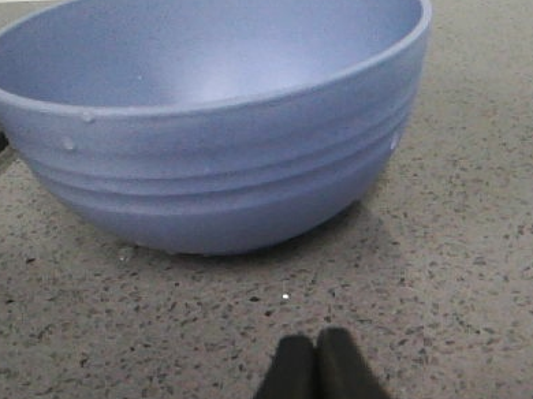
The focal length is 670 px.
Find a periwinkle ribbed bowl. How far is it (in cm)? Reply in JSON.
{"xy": [211, 107], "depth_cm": 16.4}
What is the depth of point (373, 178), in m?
0.222
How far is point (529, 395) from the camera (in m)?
0.175
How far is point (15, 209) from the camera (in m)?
0.277
